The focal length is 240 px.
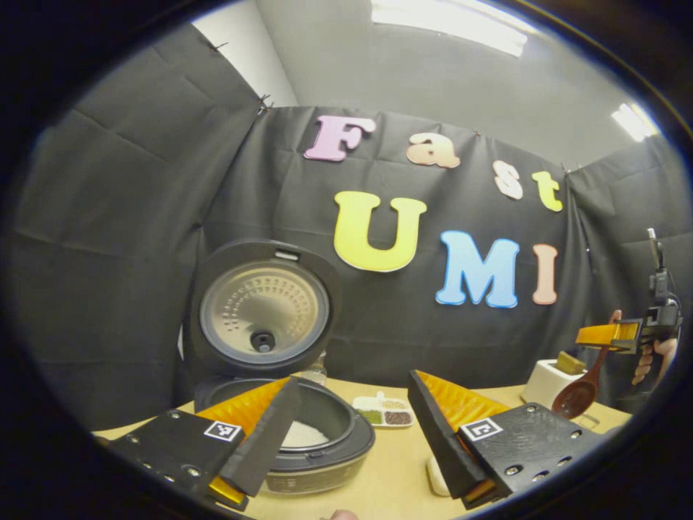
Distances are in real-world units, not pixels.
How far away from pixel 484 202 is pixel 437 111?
2.126 metres

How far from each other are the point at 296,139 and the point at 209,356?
107.7 cm

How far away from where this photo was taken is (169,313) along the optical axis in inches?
23.88

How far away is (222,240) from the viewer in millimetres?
808

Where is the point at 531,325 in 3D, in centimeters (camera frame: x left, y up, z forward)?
(-81.1, -32.4, 73.2)

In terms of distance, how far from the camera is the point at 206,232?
0.808 metres

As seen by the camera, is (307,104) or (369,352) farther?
(307,104)

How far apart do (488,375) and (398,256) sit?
2.331 feet

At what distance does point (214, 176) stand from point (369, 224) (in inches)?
28.05

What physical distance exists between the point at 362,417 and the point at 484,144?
52.96 inches

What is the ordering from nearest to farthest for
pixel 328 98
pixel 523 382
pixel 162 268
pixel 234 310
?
pixel 234 310 → pixel 162 268 → pixel 523 382 → pixel 328 98

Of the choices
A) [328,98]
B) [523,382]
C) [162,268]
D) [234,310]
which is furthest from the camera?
[328,98]

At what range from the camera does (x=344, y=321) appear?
2.591ft

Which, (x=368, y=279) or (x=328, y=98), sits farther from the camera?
(x=328, y=98)

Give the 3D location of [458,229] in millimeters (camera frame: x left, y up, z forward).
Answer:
(-448, 141, 838)

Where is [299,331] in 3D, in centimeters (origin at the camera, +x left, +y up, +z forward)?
(8.5, -14.6, 38.9)

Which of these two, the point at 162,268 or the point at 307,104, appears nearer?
the point at 162,268

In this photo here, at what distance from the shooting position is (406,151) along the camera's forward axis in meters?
0.947

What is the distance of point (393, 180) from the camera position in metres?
0.908

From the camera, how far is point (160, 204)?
57.5 cm

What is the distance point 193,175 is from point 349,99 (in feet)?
8.537

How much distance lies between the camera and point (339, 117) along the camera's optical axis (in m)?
1.017

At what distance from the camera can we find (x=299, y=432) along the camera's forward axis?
0.307 meters
